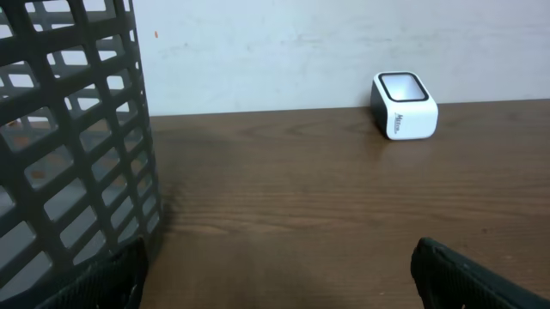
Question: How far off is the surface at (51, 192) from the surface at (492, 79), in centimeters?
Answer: ~77.1 cm

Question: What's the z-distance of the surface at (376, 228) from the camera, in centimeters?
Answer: ~31.4 cm

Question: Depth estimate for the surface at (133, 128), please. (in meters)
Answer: ~0.229 m

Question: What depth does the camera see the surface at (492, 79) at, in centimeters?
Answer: ~60.3 cm

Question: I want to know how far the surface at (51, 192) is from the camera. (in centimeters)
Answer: ~15.7 cm

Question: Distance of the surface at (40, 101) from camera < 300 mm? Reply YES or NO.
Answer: YES

